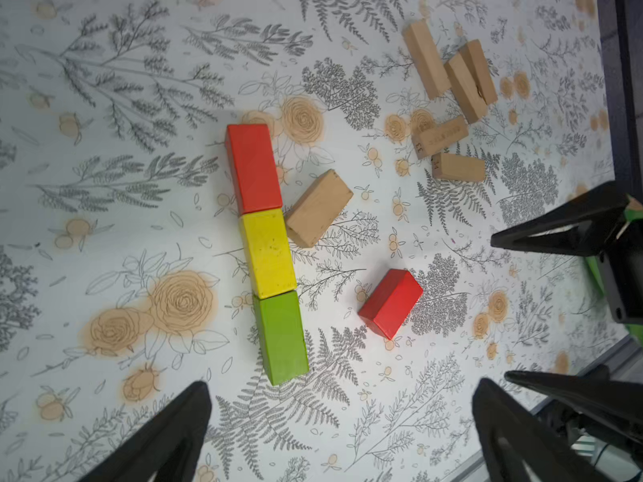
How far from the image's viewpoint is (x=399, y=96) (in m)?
0.291

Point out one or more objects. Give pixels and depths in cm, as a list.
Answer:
- plain wooden block [318,207]: 22.0 cm

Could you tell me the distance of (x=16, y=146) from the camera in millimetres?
176

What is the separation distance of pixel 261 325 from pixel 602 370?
1.973 ft

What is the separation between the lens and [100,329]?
7.44 inches

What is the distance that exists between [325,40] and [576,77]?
484 mm

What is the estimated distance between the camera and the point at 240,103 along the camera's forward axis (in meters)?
0.227

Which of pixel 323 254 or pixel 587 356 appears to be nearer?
pixel 323 254

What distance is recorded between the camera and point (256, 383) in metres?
0.226

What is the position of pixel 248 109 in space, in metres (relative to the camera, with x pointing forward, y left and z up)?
(0.229, 0.060, 0.103)

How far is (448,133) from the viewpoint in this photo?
299 mm

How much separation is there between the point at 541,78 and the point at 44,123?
0.587 meters

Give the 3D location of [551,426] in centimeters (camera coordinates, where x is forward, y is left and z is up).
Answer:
(37.5, -33.5, -25.3)

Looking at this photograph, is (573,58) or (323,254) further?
(573,58)

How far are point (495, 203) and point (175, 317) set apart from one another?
0.382m

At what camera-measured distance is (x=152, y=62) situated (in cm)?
20.4

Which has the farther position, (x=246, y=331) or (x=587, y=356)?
(x=587, y=356)

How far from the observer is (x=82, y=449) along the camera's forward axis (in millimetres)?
184
